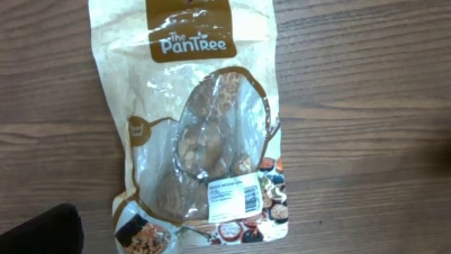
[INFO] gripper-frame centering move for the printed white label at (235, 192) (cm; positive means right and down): [-3, 14]
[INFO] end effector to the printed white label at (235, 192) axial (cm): 18
